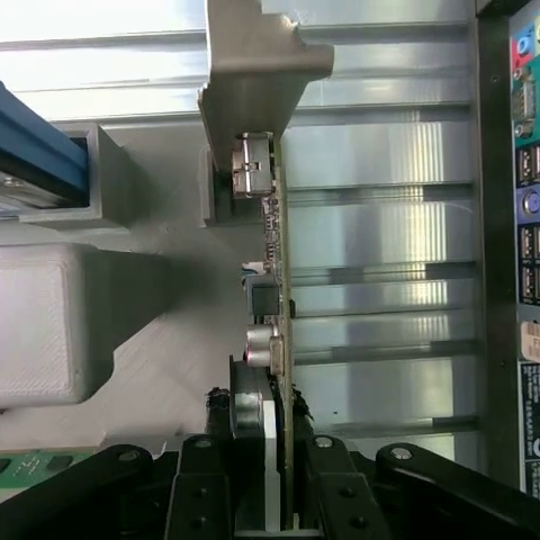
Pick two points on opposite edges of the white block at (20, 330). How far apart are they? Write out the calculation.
True span ~ 2.7 cm
Opposite edges: (15, 246), (25, 405)
Span in the image = sqrt((25 - 15)**2 + (405 - 246)**2) = 159 px
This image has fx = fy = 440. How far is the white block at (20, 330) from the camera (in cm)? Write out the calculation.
Distance = focal length * true span / span in the image = 440 * 2.7 / 159 = 7.5 cm
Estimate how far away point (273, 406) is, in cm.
11.8
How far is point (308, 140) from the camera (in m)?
0.218
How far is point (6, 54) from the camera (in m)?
0.216
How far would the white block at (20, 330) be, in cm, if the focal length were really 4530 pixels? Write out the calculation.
Distance = focal length * true span / span in the image = 4530 * 2.7 / 159 = 76.9 cm
